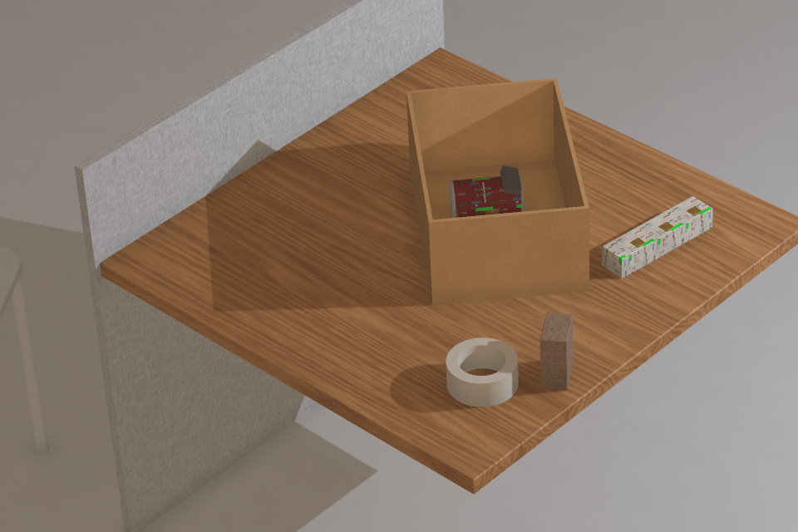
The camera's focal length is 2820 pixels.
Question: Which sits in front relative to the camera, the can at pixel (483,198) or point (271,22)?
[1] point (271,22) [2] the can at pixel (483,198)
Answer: 2

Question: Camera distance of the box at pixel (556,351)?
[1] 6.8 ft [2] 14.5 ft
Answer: 2

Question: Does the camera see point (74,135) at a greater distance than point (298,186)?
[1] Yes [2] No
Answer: 1

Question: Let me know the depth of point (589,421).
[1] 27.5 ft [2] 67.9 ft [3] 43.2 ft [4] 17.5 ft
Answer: 4

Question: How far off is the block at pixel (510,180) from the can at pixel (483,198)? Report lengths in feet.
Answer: 0.2 ft

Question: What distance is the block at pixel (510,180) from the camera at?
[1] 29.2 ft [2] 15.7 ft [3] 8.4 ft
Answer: 2

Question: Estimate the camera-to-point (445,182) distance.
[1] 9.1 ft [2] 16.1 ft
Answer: 2

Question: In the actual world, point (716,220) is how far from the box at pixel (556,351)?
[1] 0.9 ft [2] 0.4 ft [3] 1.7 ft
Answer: 3

